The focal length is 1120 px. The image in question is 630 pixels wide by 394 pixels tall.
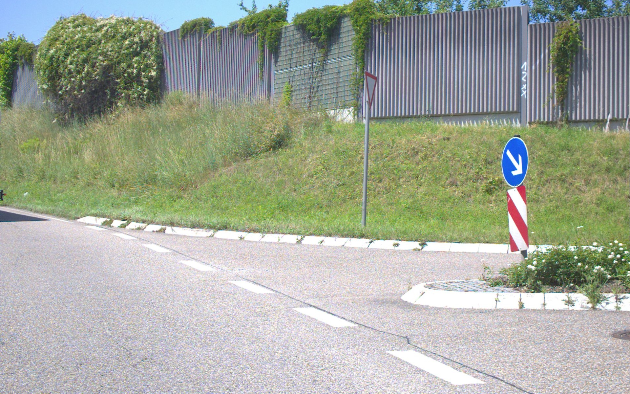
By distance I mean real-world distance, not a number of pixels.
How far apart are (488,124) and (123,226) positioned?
10.3m

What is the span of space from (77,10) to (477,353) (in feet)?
137

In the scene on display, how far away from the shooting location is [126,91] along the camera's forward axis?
44279mm

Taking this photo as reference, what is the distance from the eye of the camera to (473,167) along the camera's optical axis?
2720 centimetres

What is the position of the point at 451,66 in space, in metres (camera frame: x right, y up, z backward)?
(3.89, 3.54, -31.71)

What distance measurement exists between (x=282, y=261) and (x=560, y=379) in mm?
9209

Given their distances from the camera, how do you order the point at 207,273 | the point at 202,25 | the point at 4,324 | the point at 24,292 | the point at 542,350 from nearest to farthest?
the point at 542,350, the point at 4,324, the point at 24,292, the point at 207,273, the point at 202,25

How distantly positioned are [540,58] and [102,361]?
23363mm

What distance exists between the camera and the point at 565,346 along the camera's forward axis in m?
9.59

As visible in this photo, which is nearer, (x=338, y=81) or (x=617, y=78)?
(x=617, y=78)

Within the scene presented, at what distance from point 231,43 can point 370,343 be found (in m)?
31.2

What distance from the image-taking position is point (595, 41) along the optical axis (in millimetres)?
29556

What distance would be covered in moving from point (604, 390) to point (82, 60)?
3885 centimetres

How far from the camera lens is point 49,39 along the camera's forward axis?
5506 centimetres

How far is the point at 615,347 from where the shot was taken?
953 centimetres

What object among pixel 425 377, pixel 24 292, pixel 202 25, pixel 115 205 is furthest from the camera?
pixel 202 25

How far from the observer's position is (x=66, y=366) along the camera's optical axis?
881cm

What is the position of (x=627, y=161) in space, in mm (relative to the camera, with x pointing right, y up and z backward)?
(7431, 750, -26551)

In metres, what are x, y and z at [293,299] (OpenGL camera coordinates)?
(-0.22, -1.21, -12.83)

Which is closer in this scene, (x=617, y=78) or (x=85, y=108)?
(x=617, y=78)

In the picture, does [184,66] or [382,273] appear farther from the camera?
[184,66]

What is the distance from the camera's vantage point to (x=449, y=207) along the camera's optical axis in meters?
25.2

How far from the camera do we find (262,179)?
3000 cm
